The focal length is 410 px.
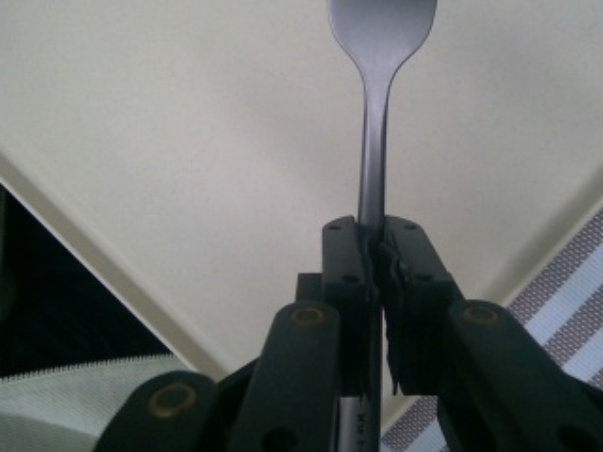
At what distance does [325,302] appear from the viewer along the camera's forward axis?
0.077 m

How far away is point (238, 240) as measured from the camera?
8.23 inches

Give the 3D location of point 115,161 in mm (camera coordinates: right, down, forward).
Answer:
(-100, -35, 229)

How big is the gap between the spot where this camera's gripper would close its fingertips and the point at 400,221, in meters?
0.013

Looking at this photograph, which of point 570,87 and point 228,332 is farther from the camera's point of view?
point 228,332

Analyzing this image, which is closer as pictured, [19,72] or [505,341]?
[505,341]

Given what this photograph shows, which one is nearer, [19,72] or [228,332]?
[228,332]

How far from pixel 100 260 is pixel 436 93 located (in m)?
0.189

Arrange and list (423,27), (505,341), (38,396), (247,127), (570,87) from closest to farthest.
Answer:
(505,341), (423,27), (570,87), (247,127), (38,396)

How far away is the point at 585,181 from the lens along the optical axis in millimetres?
158

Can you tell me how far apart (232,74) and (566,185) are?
0.527ft

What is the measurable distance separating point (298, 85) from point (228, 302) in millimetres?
113

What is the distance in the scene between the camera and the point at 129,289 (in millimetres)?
221

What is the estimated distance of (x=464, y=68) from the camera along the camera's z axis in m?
0.170

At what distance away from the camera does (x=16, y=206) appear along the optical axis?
0.985 feet

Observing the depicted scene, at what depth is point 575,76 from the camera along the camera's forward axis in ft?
0.515

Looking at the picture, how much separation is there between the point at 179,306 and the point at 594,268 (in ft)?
0.648

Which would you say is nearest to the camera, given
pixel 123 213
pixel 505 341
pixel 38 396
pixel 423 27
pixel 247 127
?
pixel 505 341

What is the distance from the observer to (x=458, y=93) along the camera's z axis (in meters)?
0.172

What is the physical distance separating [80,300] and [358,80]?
245 mm

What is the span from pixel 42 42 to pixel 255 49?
13.1 cm

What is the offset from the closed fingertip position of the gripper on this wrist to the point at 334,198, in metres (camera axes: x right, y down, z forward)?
(-0.002, -0.019, 0.081)

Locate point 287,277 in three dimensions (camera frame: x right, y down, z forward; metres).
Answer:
(-0.006, 0.025, 0.202)

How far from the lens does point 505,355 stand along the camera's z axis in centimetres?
5.8

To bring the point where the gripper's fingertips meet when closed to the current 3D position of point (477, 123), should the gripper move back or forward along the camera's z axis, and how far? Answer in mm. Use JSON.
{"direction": "forward", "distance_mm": 59}

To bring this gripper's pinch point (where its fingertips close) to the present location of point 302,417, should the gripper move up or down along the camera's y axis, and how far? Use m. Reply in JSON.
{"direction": "down", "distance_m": 0.017}

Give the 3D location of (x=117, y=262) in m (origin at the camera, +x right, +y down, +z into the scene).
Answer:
(-0.099, 0.020, 0.229)
